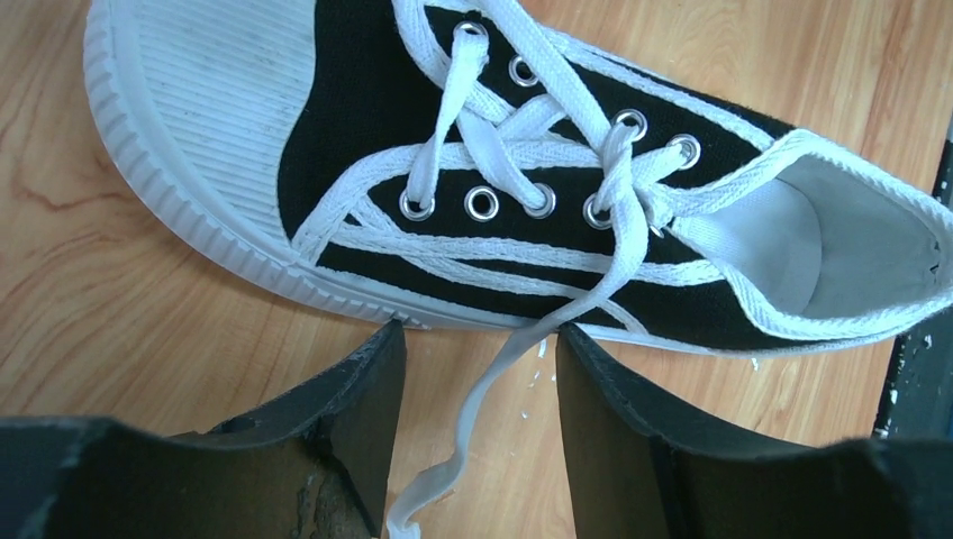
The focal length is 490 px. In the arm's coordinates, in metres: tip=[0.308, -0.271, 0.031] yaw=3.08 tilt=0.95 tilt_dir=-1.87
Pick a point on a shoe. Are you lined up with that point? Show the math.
Shoe: at (428, 165)
Spot straight below the gripper: (480, 331)
Error right in the picture ≈ -0.024 m
Error up in the picture ≈ 0.043 m
Picture right, in the arm's axes = (cos(yaw), sin(yaw)) = (cos(3.08), sin(3.08)) = (-0.998, 0.062)
Picture up, in the arm's axes = (-sin(yaw), cos(yaw)) = (-0.062, -0.998)
Move = error right × picture right + error up × picture up = -0.024 × (-0.998, 0.062) + 0.043 × (-0.062, -0.998) = (0.021, -0.044) m
Goal = tip + move = (0.308, -0.271) + (0.021, -0.044) = (0.329, -0.315) m
Distance to move = √(0.021² + (-0.044)²) = 0.049 m
Lined up (within 0.02 m)? 0.049 ≥ 0.02, so no
